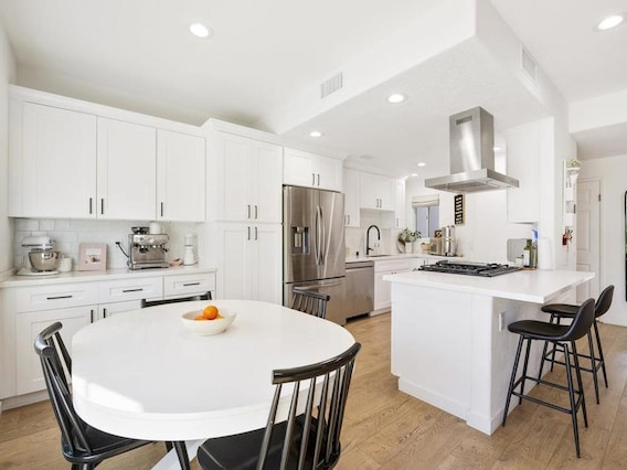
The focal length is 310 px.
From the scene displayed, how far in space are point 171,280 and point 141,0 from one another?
2119 mm

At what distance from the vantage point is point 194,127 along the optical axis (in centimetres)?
330

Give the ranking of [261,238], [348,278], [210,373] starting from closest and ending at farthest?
[210,373] → [261,238] → [348,278]

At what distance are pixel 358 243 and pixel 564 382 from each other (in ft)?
11.0

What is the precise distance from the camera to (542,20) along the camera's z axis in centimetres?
203

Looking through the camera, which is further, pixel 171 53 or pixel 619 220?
pixel 619 220

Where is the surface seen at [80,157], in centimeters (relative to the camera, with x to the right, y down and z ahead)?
(-196, -66, 275)

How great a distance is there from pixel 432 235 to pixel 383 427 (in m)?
4.69

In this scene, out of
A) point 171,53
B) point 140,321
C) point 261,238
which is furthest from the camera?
point 261,238

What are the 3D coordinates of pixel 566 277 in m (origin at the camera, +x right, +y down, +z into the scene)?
(2.00, 0.34, 2.38)

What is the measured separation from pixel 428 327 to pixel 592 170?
4160 mm

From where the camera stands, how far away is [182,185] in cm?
325

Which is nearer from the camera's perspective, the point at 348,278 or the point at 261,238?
the point at 261,238

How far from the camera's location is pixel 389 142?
12.6 ft

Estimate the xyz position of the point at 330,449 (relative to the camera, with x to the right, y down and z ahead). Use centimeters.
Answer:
(6, 74, 108)

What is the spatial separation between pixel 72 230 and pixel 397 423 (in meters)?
3.20

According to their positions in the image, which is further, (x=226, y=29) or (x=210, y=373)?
(x=226, y=29)

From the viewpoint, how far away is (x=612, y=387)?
7.92ft

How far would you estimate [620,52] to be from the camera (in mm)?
2326

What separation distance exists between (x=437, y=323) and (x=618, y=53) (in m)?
2.55

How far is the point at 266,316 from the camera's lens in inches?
68.8

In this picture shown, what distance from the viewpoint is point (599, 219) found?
4.27 m

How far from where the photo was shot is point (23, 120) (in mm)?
2535
